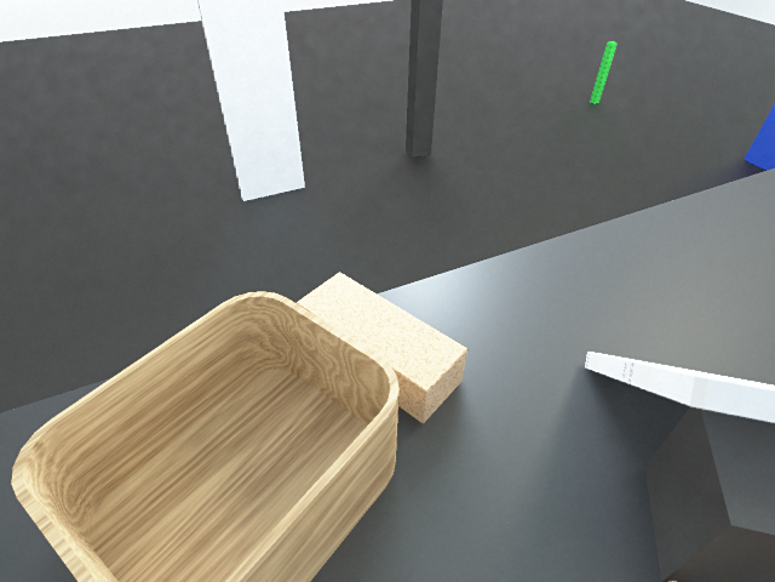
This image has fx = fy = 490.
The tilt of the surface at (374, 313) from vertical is 90 degrees.
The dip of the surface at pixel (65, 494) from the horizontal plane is 90 degrees.
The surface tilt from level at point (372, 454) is 90 degrees.
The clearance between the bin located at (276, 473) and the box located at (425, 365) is 25 millimeters.
